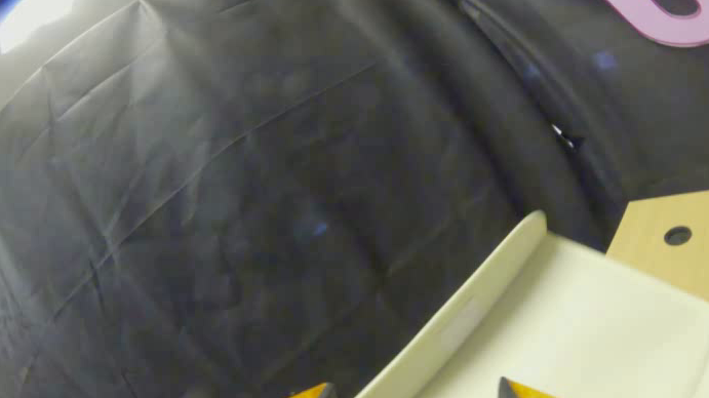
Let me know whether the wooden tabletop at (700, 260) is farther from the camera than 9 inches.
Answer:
yes
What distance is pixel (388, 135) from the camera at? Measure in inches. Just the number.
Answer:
26.1
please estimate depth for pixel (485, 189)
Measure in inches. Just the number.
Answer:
26.9
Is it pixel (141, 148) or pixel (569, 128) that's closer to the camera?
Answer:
pixel (141, 148)
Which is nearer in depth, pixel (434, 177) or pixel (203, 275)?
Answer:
pixel (203, 275)
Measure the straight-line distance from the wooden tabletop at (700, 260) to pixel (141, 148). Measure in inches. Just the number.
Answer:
39.7
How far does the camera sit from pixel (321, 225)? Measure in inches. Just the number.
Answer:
23.5
